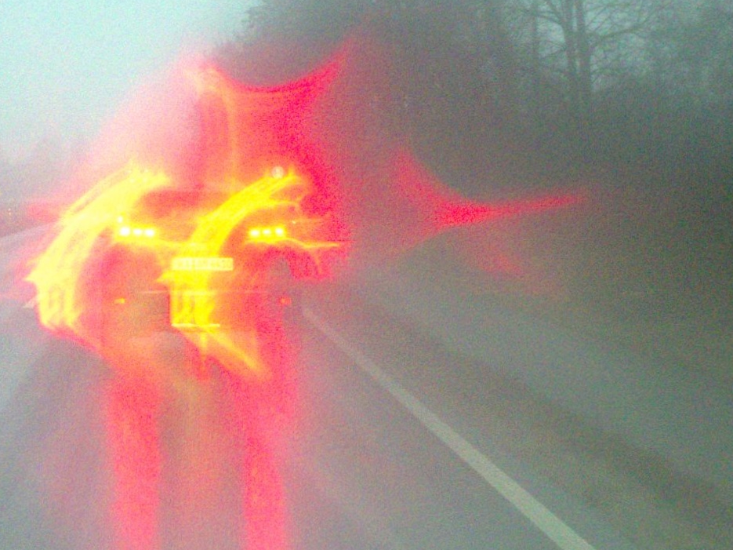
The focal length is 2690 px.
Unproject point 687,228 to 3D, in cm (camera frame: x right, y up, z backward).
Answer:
(416, 60, -3508)

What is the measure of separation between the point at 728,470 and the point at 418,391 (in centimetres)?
409

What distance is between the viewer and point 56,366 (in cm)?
2196

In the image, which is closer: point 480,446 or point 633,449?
point 480,446

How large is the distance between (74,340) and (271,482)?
78.8 inches

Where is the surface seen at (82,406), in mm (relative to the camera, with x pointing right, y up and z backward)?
(-2327, -1073, -21984)

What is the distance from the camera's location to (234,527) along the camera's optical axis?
22024 mm

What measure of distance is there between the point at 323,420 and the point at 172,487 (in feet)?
4.44

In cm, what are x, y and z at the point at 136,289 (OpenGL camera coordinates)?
(-189, -12, -2206)

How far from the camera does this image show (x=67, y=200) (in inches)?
866

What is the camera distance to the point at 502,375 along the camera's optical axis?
2281cm

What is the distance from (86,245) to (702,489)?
8.72 m

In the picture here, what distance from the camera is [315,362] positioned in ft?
72.6

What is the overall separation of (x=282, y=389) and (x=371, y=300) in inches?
40.5

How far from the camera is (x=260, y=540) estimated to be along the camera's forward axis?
22152 millimetres

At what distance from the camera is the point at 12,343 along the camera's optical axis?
2202 centimetres

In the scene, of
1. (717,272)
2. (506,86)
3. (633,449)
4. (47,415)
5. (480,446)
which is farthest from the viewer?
(506,86)

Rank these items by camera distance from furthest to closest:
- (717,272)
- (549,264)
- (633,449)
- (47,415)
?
(549,264) → (717,272) → (47,415) → (633,449)

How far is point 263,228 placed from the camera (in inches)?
872

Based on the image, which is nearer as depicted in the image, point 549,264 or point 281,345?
point 281,345

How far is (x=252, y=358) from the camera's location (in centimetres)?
2225

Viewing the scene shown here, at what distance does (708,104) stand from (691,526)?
70.9 ft

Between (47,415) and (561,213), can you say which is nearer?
(47,415)
